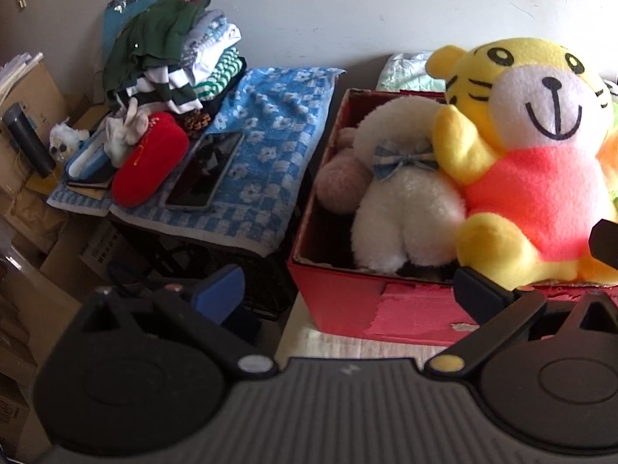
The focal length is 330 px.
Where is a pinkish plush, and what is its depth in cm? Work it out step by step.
Location: (341, 183)
Opposite edges: (320, 204), (365, 165)
Apparent span = √((365 − 320)² + (204 − 165)²) = 60 px
True span ≈ 3.8 cm
Distance from the camera = focal length × true span ÷ apparent span = 330 × 3.8 ÷ 60 = 20.9 cm
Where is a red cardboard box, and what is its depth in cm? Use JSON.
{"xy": [413, 310], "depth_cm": 19.7}
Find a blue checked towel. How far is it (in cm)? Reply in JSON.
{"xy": [273, 143], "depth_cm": 48.9}
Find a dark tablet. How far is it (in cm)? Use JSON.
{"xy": [205, 169], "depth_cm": 45.0}
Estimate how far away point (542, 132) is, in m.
0.156
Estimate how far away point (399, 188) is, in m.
0.186
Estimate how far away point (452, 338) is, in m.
0.236
